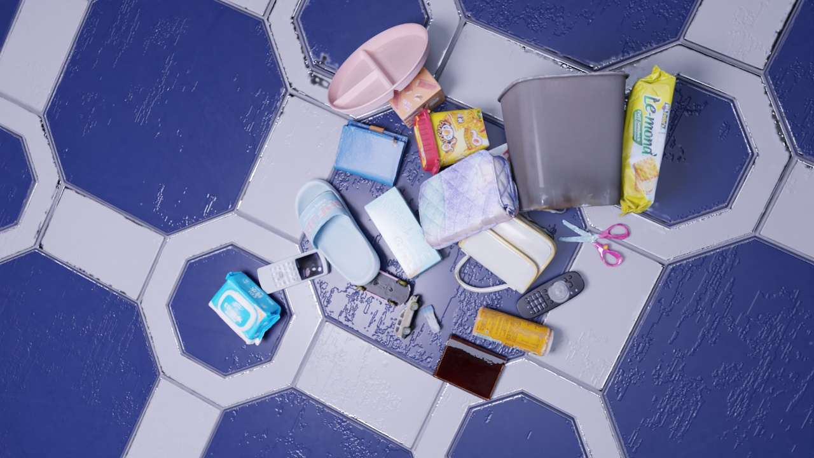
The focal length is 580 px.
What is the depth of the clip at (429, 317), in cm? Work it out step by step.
Endpoints: (424, 305), (439, 331)
Physical size ≈ 6.0 cm
Apparent size = √((439 − 424)² + (331 − 305)²) = 30 px
Depth = focal length × physical size ÷ apparent size = 580 × 6.0 ÷ 30 = 116.0 cm
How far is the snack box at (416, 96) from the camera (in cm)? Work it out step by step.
Endpoints: (397, 114), (437, 81)
Physical size ≈ 10.0 cm
Apparent size = √((437 − 397)² + (114 − 81)²) = 52 px
Depth = focal length × physical size ÷ apparent size = 580 × 10.0 ÷ 52 = 111.5 cm
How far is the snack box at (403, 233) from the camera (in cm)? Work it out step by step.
Endpoints: (378, 196), (426, 270)
Physical size ≈ 17.3 cm
Apparent size = √((426 − 378)² + (270 − 196)²) = 88 px
Depth = focal length × physical size ÷ apparent size = 580 × 17.3 ÷ 88 = 114.0 cm
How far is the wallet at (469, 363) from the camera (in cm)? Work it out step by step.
Endpoints: (441, 355), (498, 380)
Physical size ≈ 12.1 cm
Apparent size = √((498 − 441)² + (380 − 355)²) = 62 px
Depth = focal length × physical size ÷ apparent size = 580 × 12.1 ÷ 62 = 113.2 cm
